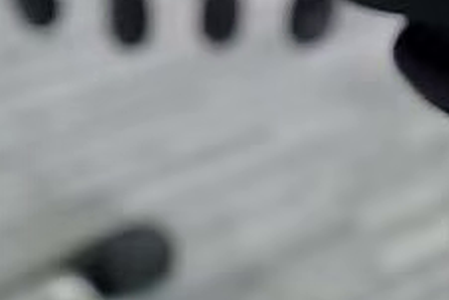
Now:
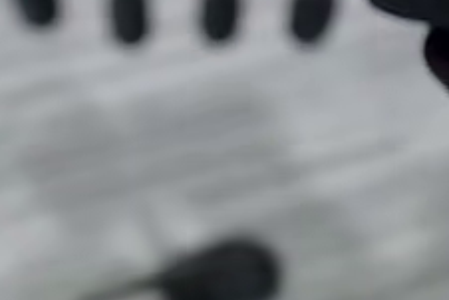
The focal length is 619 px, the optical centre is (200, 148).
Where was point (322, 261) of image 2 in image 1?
[210, 240]
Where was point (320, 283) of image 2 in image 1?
[210, 260]
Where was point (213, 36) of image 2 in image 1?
on the gripper
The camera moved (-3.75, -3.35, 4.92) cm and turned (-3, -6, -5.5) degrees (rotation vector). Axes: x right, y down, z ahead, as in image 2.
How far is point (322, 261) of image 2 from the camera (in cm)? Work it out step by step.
Same point in image 1: (210, 240)
Lens distortion: small
Corrected for the turn = (210, 240) rotated by (3, 6, 5.5) degrees = (267, 211)
Shift in x = 267 - 322 = -55 px
Pixels from centre = 267 - 200 = 67 px
Depth = (focal length * move right - pixels from centre * move ahead) / shift = (619 * (-3.75) - 67 * 4.92) / (-55) = (-2321.25 - 329.64) / (-55) = -2650.89 / (-55) = 48.2 cm
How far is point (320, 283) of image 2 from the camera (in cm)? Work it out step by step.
Same point in image 1: (210, 260)
Lens distortion: small
Corrected for the turn = (210, 260) rotated by (3, 6, 5.5) degrees = (266, 231)
Shift in x = 266 - 320 = -54 px
Pixels from centre = 266 - 200 = 66 px
Depth = (focal length * move right - pixels from centre * move ahead) / shift = (619 * (-3.75) - 66 * 4.92) / (-54) = (-2321.25 - 324.72) / (-54) = -2645.97 / (-54) = 49.0 cm
